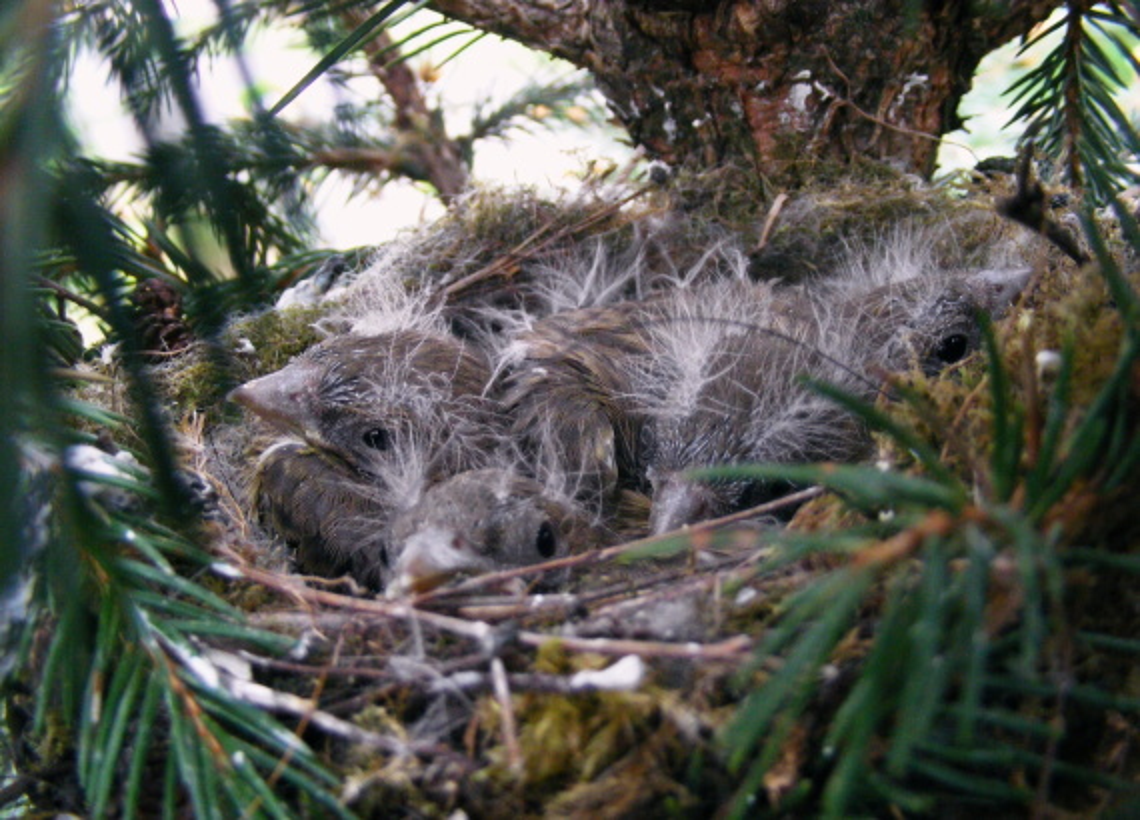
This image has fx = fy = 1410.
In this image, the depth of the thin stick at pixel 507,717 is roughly 18 centimeters.
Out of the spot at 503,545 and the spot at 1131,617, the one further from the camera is the spot at 503,545.
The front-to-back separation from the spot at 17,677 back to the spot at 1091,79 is 6 centimeters.
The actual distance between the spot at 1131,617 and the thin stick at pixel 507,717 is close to 8 centimeters.
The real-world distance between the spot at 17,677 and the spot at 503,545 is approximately 8 centimeters.
